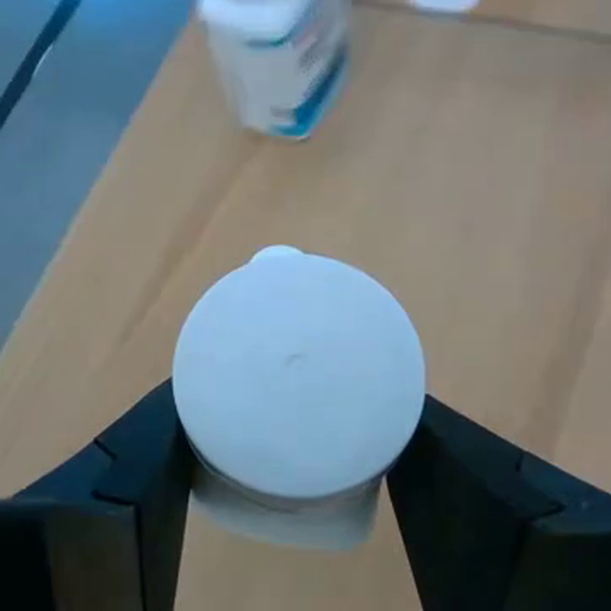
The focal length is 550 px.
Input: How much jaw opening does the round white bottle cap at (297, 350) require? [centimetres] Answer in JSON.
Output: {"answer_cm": 3.6}
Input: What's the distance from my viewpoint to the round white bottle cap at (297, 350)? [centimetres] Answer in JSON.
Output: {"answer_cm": 8.5}
